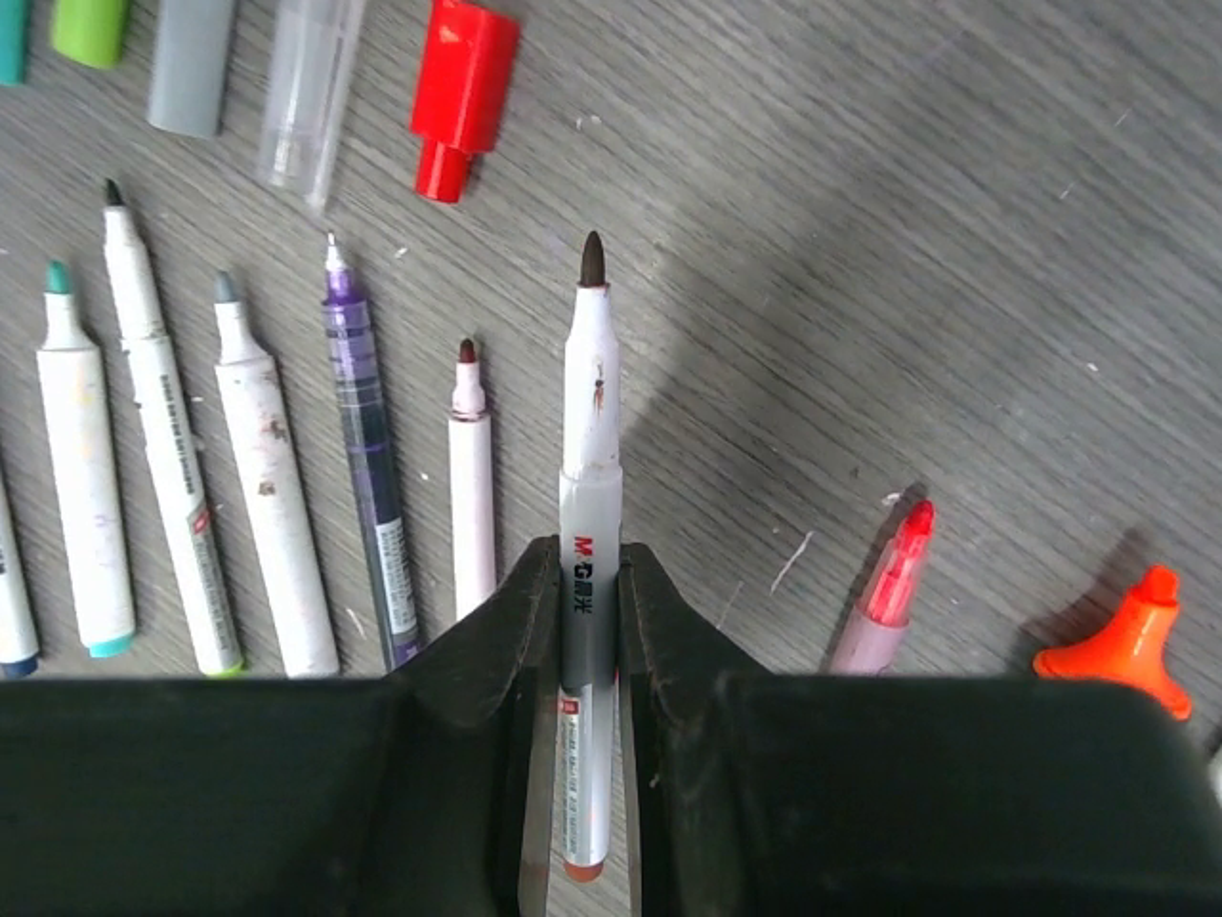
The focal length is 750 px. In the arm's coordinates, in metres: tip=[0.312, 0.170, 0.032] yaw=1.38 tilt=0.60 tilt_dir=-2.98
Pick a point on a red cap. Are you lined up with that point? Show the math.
Red cap: at (472, 39)
Where the gripper would land if it went straight down: (608, 525)
Error right in the image: about -0.021 m
Error up in the image: about 0.094 m
Image right, in the arm's axes = (cos(yaw), sin(yaw)) = (cos(1.38), sin(1.38)) = (0.190, 0.982)
Image up, in the arm's axes = (-sin(yaw), cos(yaw)) = (-0.982, 0.190)
Move = error right * image right + error up * image up = -0.021 * (0.190, 0.982) + 0.094 * (-0.982, 0.190) = (-0.096, -0.003) m
Target = tip + move = (0.312, 0.170) + (-0.096, -0.003) = (0.216, 0.167) m
Distance to move = sqrt((-0.096)^2 + (-0.003)^2) = 0.096 m
Lined up (within 0.02 m)? 0.096 >= 0.02, so no
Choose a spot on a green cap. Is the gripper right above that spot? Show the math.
Green cap: at (96, 33)
Where the gripper would land if it went straight down: (608, 525)
Error right in the image: about -0.104 m
Error up in the image: about 0.100 m
Image right, in the arm's axes = (cos(yaw), sin(yaw)) = (cos(1.38), sin(1.38)) = (0.190, 0.982)
Image up, in the arm's axes = (-sin(yaw), cos(yaw)) = (-0.982, 0.190)
Move = error right * image right + error up * image up = -0.104 * (0.190, 0.982) + 0.100 * (-0.982, 0.190) = (-0.118, -0.083) m
Target = tip + move = (0.312, 0.170) + (-0.118, -0.083) = (0.194, 0.087) m
Distance to move = sqrt((-0.118)^2 + (-0.083)^2) = 0.144 m
Lined up (within 0.02 m)? 0.144 >= 0.02, so no
